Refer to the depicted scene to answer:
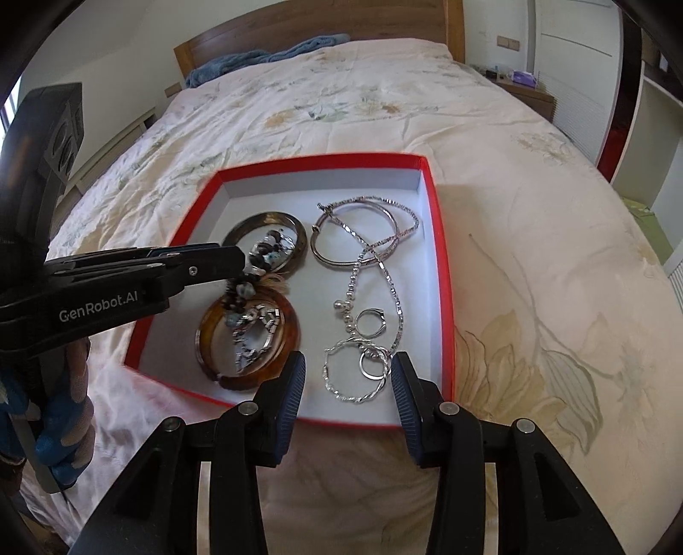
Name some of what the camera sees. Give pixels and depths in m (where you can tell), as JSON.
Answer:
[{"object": "chain", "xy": [394, 295]}, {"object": "blue towel", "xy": [264, 55]}, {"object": "twisted silver hoop", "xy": [325, 369]}, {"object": "amber bangle", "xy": [294, 332]}, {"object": "dark bangle", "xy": [301, 238]}, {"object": "red box", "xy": [321, 161], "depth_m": 0.215}]

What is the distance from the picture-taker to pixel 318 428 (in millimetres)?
131

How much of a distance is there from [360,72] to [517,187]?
2.457ft

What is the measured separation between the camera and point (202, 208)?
0.700 ft

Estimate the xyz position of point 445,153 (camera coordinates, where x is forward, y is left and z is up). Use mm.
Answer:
(239, -103, 147)

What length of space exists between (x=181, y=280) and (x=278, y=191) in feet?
0.549

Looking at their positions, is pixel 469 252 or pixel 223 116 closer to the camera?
pixel 469 252

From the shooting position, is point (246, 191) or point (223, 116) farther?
point (223, 116)

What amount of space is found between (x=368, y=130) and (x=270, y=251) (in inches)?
8.63

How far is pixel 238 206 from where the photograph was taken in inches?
9.69

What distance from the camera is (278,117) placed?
40.7 centimetres

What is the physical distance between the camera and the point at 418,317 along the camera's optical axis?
16.3 cm

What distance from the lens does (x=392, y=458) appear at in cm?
11.9

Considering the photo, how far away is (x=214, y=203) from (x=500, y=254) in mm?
261

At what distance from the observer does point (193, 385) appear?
154mm

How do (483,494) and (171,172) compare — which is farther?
(171,172)

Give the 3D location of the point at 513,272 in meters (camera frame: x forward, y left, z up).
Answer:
(0.159, -0.116, 0.013)

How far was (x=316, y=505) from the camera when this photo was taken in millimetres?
106
